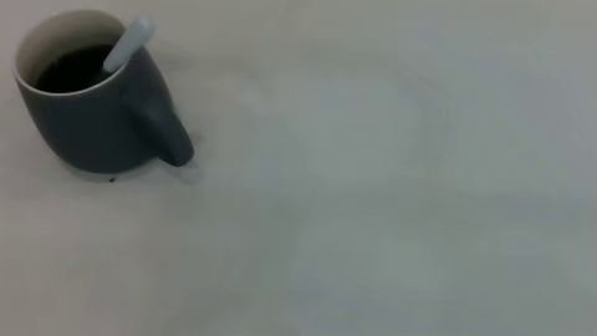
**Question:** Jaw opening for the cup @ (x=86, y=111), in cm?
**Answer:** ~9.0 cm

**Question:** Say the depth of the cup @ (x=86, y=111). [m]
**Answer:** ~0.497 m

